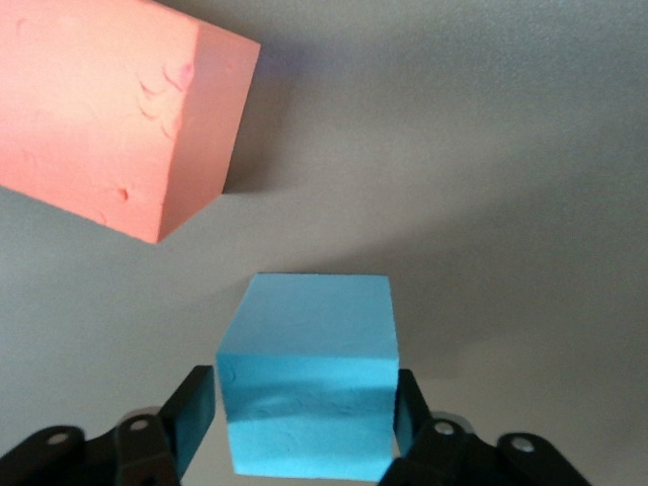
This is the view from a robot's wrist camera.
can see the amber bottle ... no
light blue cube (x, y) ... (309, 380)
